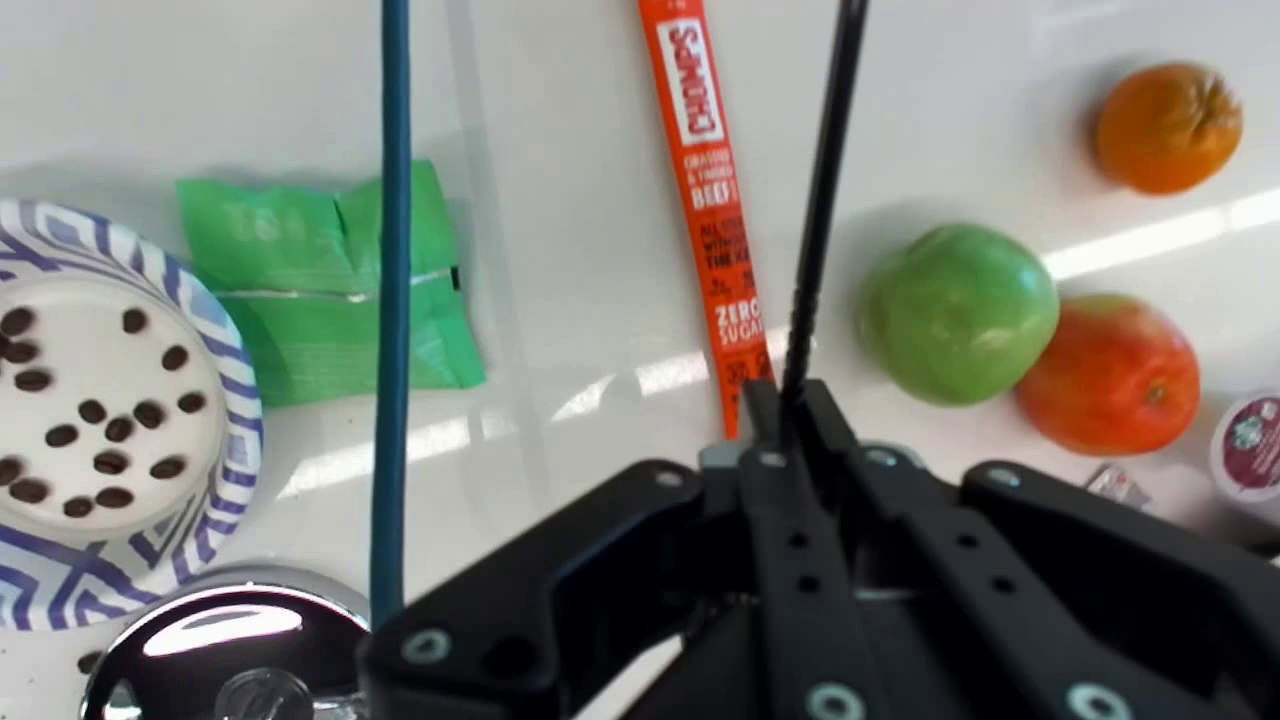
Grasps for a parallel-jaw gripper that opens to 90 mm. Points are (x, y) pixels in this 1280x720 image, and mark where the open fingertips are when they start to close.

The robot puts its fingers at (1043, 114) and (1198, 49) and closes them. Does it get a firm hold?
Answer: No

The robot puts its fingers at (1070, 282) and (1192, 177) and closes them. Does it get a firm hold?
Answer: No

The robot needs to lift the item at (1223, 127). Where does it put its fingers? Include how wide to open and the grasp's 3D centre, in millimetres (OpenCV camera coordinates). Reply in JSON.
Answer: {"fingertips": [[1137, 43], [1146, 221]], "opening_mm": 76, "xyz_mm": [216, -99, 319]}

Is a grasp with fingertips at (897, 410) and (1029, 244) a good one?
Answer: Yes

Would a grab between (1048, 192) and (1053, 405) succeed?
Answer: No

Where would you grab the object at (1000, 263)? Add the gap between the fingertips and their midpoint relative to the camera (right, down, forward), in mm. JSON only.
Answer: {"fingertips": [[921, 420], [969, 202]], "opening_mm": 90, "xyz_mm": [122, -20, 299]}

